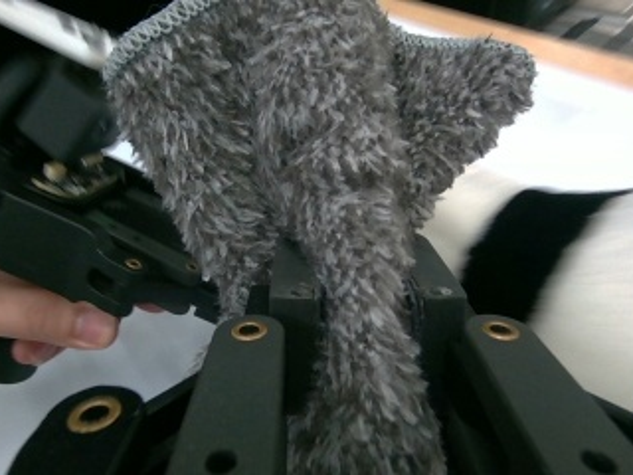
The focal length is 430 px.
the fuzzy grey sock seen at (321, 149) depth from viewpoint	85 mm
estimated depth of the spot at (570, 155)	298 mm
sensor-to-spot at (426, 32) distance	435 mm
